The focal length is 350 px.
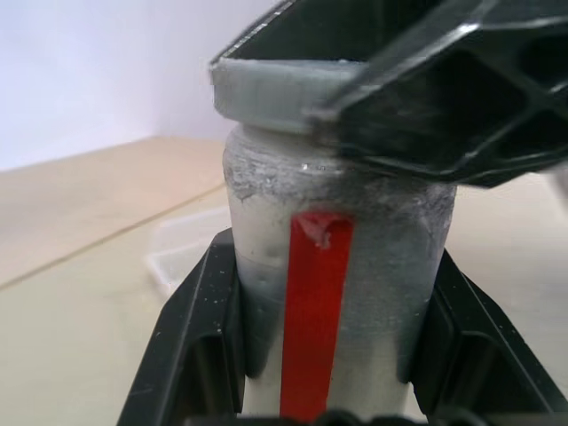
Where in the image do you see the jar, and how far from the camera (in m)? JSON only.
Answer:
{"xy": [355, 294], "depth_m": 0.059}

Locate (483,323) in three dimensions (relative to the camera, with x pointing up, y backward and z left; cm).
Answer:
(-1.9, -6.0, -3.4)

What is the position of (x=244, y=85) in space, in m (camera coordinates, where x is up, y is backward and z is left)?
(0.020, -0.056, 0.006)

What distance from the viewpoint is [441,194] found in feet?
0.189

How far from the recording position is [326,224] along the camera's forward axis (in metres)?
0.054

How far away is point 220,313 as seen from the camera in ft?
0.202

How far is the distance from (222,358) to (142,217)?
1.163 ft

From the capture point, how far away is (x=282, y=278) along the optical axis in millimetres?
62

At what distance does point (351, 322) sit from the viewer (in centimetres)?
6.2

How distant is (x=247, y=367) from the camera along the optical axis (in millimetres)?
76

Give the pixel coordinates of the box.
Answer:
(182, 253)

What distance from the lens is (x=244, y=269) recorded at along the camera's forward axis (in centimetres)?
6.7

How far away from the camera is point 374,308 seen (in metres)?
0.061

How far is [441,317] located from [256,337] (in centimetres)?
3.5

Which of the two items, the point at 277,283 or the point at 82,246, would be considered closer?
the point at 277,283

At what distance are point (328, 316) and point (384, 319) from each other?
0.034ft

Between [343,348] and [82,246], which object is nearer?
[343,348]

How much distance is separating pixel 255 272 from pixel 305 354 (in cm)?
1.8
